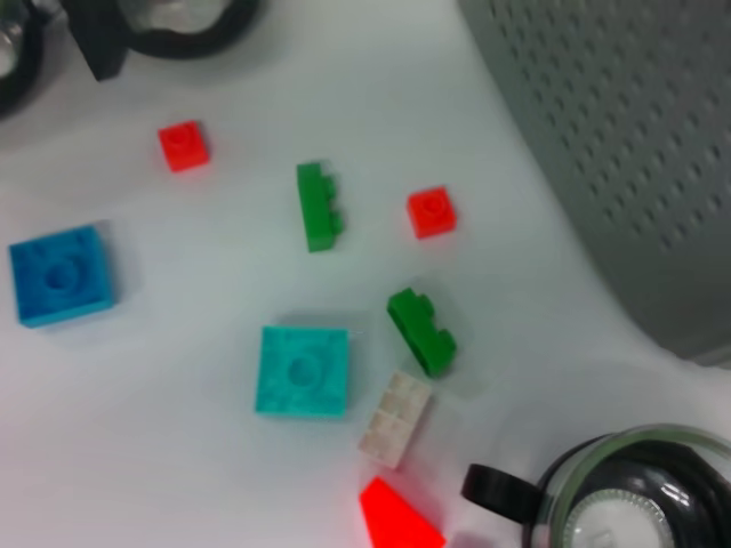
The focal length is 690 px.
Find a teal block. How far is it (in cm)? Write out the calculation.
Pixel: (303, 365)
Opposite edges: (301, 417), (304, 328)
Size in the image = sqrt((304 - 301)^2 + (417 - 328)^2) = 89 px
Physical size: about 3.2 cm
Distance from the camera = focal length * physical size / size in the image = 690 * 3.2 / 89 = 24.8 cm
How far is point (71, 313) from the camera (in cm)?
25.6
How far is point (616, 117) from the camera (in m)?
0.215
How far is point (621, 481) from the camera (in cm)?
23.1
